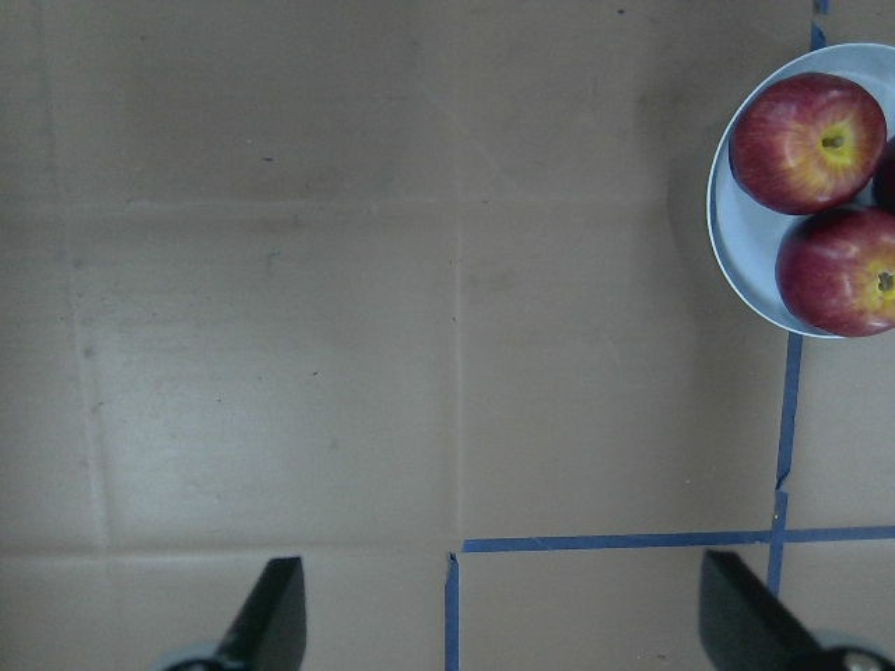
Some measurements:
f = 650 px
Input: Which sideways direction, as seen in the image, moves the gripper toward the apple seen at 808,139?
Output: Right
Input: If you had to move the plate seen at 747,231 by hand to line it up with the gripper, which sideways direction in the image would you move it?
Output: Left
